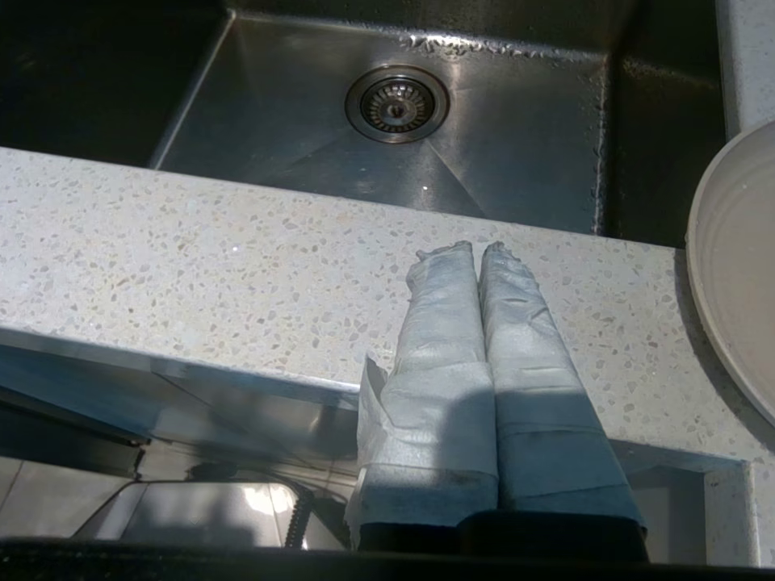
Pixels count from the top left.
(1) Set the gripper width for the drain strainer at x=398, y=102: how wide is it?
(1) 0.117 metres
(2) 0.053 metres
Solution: (1)
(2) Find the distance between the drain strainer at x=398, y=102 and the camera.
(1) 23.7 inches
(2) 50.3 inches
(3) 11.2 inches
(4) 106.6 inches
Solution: (1)
